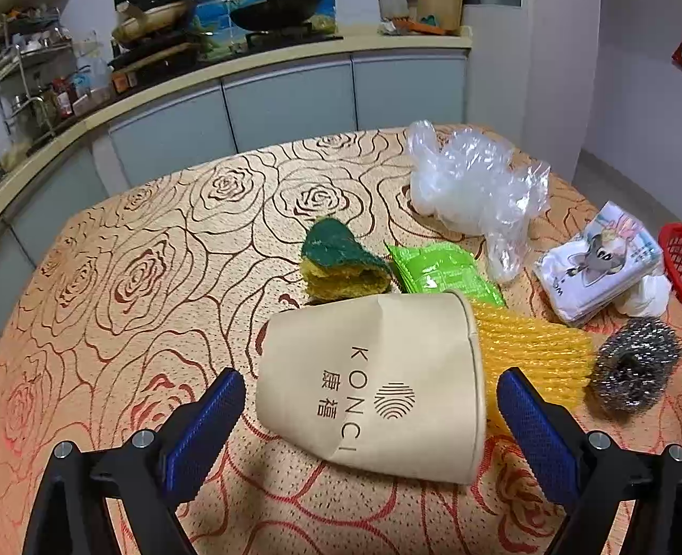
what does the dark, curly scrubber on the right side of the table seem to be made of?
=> it looks like it's made of thin, shiny metal strands, like steel wool.
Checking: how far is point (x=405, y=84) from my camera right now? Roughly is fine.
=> From the look of it, point (x=405, y=84) is 84 centimeters from the camera.
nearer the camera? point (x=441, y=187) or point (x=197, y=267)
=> In this photo, of point (x=441, y=187) and point (x=197, y=267), the one closer to the camera is point (x=441, y=187).
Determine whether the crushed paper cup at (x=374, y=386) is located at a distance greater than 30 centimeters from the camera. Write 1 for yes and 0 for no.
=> 0
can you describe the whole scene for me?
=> a gripper with two dark fingers is reaching over a table with a rose-patterned cover, with a beige paper cup lying on its side between the fingers. around the cup are a green and yellow sponge, a bright green packet, a yellow textured cloth, a metal scrubber, a tissue pack and a crumpled clear plastic bag. behind the table there's a kitchen counter with pale blue-grey cabinets and some pans on top.
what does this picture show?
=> it shows a gripper around a beige paper cup on a patterned table, with cleaning items and packets nearby and a kitchen in the background.
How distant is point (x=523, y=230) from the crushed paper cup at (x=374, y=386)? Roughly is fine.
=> A string stretched from the crushed paper cup at (x=374, y=386) to point (x=523, y=230) would measure 14 centimeters.
